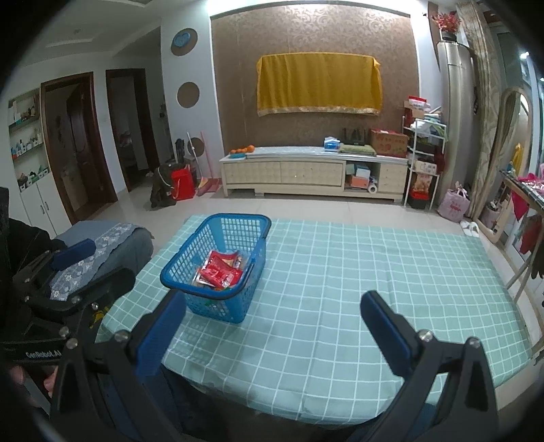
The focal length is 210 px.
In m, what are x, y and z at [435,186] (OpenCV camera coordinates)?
(1.367, -0.368, 1.341)

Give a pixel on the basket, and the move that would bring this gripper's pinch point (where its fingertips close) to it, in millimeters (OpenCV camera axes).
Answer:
[217,258], offset (-121, 25, 310)

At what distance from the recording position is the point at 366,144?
5.356 ft

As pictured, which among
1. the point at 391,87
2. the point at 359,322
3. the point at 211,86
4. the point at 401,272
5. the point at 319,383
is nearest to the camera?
the point at 319,383

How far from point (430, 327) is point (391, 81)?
75.21 inches

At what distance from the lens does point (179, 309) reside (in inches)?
3.85

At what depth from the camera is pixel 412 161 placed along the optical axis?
1.330 m

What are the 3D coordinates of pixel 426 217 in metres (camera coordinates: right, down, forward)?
(1.254, -0.104, 1.371)

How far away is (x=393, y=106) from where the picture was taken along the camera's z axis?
1387 mm

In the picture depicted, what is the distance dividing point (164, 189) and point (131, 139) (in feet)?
6.783

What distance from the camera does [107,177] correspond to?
193.8 centimetres

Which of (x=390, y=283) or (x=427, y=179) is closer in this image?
(x=390, y=283)

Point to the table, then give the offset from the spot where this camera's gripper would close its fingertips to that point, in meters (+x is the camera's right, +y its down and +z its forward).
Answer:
(374, 272), offset (0.247, 0.067, 0.336)

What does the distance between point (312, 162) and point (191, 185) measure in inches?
46.04

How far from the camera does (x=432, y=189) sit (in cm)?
139.9

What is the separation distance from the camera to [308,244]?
576 millimetres

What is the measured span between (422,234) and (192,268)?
696 mm

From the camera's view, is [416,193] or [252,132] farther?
[252,132]

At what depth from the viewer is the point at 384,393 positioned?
0.225 meters

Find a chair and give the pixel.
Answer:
(112, 244)
